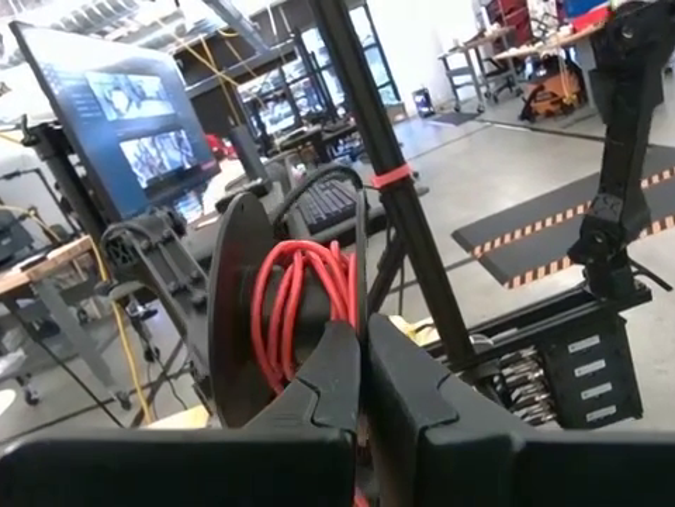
| the surface at (x=397, y=44) depth from viewpoint | 5.61 metres |
| the surface at (x=633, y=254) vs the surface at (x=573, y=183) nearer | the surface at (x=633, y=254) |
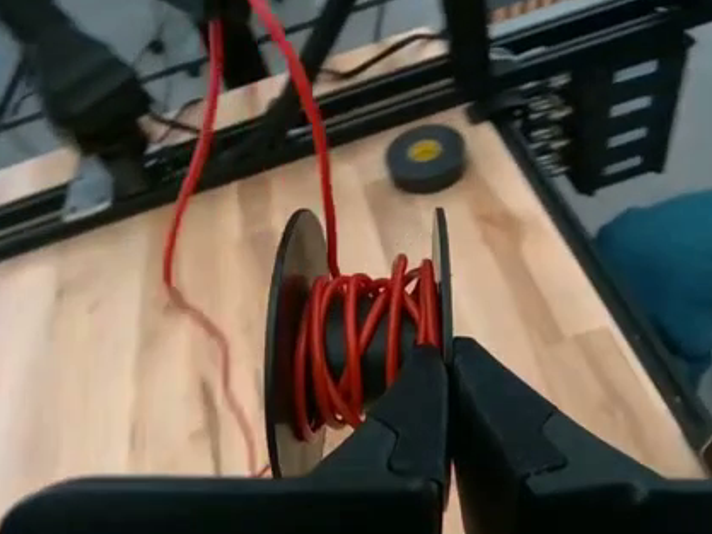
| the surface at (x=516, y=529) depth from viewpoint | 0.06 metres |
| the wound spool seen at (x=342, y=336) vs the surface at (x=562, y=267) nearer | the wound spool seen at (x=342, y=336) |
